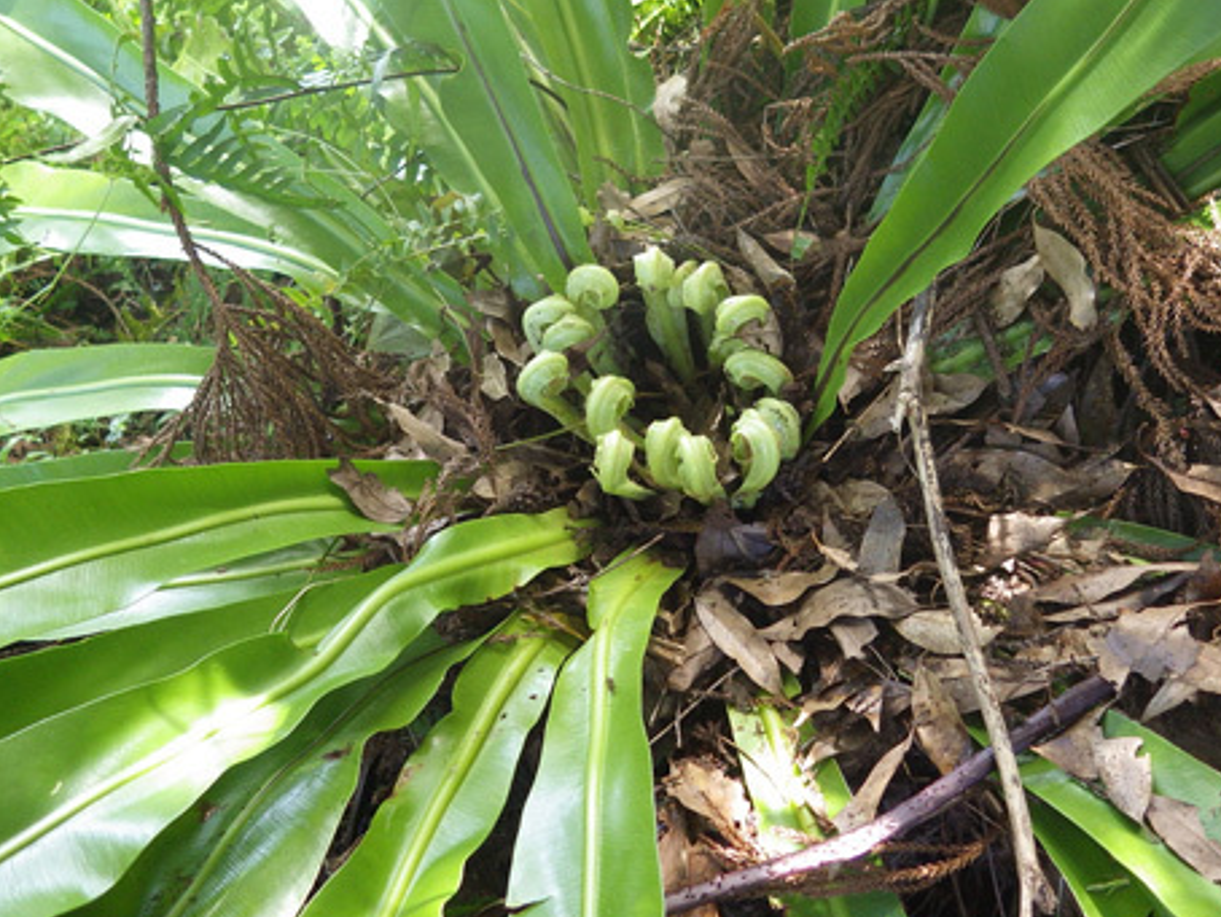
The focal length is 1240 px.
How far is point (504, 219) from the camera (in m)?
0.726
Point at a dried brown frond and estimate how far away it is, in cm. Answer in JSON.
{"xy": [1155, 262], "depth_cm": 60.3}
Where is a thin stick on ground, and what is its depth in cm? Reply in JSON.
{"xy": [853, 837], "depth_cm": 52.2}
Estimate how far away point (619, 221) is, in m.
0.743
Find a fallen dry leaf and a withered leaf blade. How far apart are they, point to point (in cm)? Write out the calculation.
Fallen dry leaf: at (1101, 582), depth ≈ 58.4 cm
Withered leaf blade: at (843, 606), depth ≈ 61.6 cm
Difference across the image ≈ 11.8 cm
Depth difference = 61.6 - 58.4 = 3.2 cm
Straight-line distance = √(difference across the image² + depth difference²) = √(11.8² + 3.2²) = 12.2 cm
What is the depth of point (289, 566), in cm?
70.3
